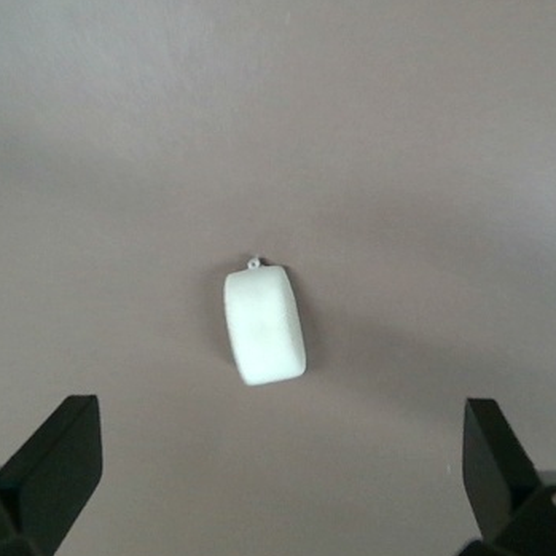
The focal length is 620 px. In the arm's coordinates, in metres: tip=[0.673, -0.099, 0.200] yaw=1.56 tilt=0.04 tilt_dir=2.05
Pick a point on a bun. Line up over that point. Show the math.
Bun: pixel (265, 322)
Going straight down, the gripper lands at: (291, 290)
Error right in the picture ≈ -0.015 m
Error up in the picture ≈ -0.015 m
Picture right, in the arm's axes = (cos(yaw), sin(yaw)) = (cos(1.56), sin(1.56)) = (0.011, 1.000)
Picture up, in the arm's axes = (-sin(yaw), cos(yaw)) = (-1.000, 0.011)
Move = error right * picture right + error up * picture up = -0.015 * (0.011, 1.000) + (-0.015) * (-1.000, 0.011) = (0.015, -0.015) m
Goal = tip + move = (0.673, -0.099) + (0.015, -0.015) = (0.688, -0.114) m
Length of the move = sqrt(0.015^2 + (-0.015)^2) = 0.021 m
Lined up to begin with (within 0.02 m)? 0.021 >= 0.02, so no
